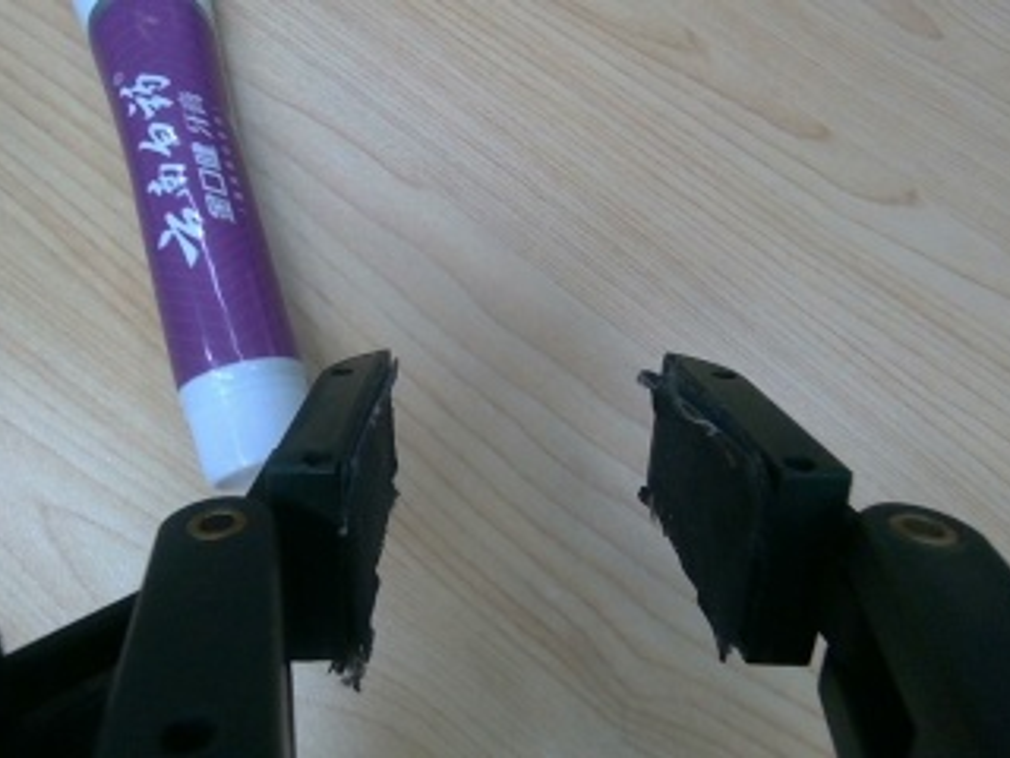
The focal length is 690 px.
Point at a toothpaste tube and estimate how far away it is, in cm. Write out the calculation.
Pixel: (241, 383)
Edges: (146, 248), (256, 219)
Apparent span = √((256 − 146)² + (248 − 219)²) = 114 px
Actual span ≈ 2.6 cm
Distance = focal length × actual span / apparent span = 690 × 2.6 / 114 = 15.7 cm
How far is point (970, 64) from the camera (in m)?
0.224
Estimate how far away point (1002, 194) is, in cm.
21.5
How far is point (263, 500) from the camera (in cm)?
7.5
